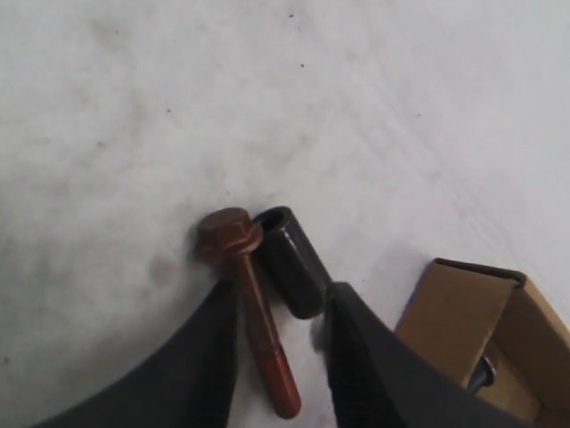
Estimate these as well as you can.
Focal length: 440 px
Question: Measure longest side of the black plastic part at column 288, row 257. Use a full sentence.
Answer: Taking its longest dimension, the black plastic part at column 288, row 257 measures about 0.037 metres.

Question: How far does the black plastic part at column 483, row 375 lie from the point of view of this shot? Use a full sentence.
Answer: The distance from the camera to the black plastic part at column 483, row 375 is 0.189 metres.

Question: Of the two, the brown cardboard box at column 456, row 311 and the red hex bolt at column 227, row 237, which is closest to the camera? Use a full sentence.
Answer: Of the brown cardboard box at column 456, row 311 and the red hex bolt at column 227, row 237, the one in front from the camera's view is the red hex bolt.

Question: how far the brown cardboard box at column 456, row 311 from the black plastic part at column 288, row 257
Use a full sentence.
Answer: The straight-line distance between the brown cardboard box at column 456, row 311 and the black plastic part at column 288, row 257 is 0.079 metres.

